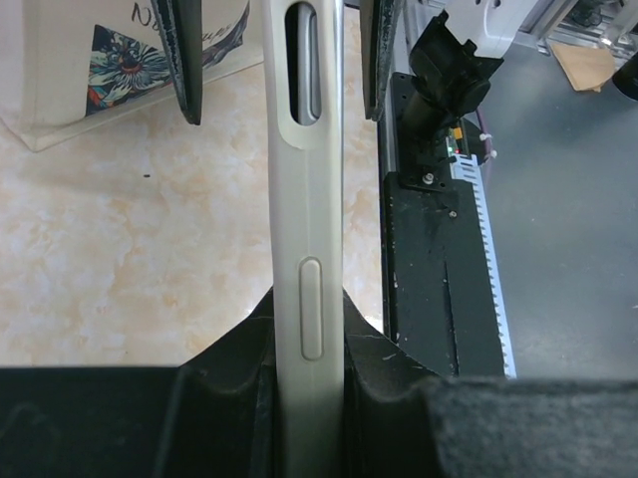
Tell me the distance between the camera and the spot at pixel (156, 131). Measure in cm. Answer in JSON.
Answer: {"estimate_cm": 47.5}
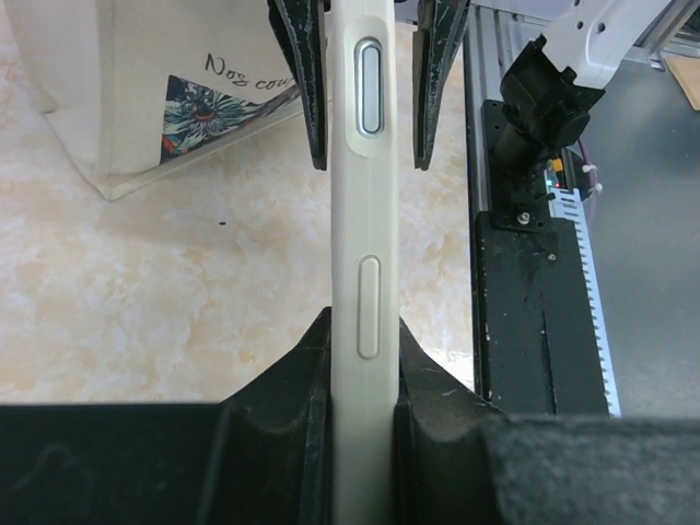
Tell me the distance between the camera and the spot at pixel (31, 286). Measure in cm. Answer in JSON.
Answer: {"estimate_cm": 42.0}
